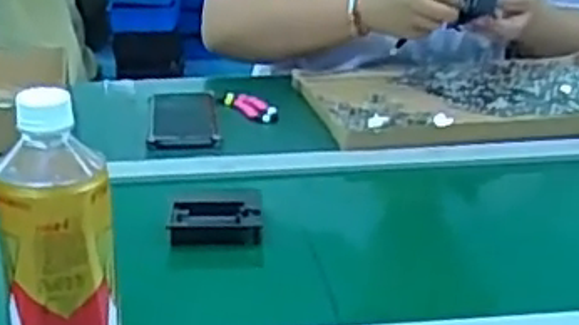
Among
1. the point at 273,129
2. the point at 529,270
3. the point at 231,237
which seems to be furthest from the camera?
the point at 529,270

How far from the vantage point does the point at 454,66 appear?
1228 millimetres

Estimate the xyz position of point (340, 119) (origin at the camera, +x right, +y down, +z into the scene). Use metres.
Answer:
(0.055, -0.046, 1.039)

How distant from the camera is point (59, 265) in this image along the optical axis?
1.687 feet

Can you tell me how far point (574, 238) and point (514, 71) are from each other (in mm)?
251

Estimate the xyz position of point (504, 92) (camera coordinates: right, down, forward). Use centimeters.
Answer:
(25.1, -8.1, 113.5)

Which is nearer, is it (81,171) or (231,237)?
(81,171)

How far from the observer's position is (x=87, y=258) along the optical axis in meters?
0.523

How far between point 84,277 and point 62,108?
0.096 m

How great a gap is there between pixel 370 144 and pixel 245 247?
0.254 m

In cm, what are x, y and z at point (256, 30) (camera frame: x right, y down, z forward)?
(-4.5, -17.9, 129.7)

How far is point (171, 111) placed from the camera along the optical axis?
3.562ft

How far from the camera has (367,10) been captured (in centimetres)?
117.1

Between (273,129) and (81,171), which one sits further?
(273,129)

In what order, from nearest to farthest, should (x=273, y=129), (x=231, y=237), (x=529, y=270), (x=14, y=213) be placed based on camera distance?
(x=14, y=213)
(x=231, y=237)
(x=273, y=129)
(x=529, y=270)

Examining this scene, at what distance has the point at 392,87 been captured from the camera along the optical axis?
116.1 cm

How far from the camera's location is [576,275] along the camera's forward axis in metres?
1.282

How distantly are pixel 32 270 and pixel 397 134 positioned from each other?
55.4 cm

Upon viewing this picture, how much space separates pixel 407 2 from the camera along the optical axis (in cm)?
113.1

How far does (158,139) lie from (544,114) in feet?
1.403

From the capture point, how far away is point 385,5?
1153 mm

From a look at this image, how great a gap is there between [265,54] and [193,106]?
0.794 feet

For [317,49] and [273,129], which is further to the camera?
[317,49]
